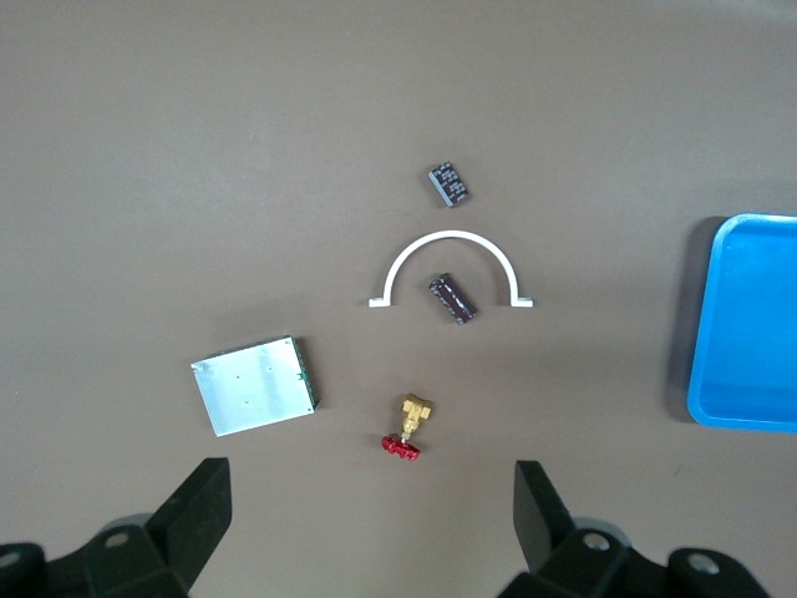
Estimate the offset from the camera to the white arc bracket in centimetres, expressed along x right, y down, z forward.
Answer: (-2.7, -0.3, 58.5)
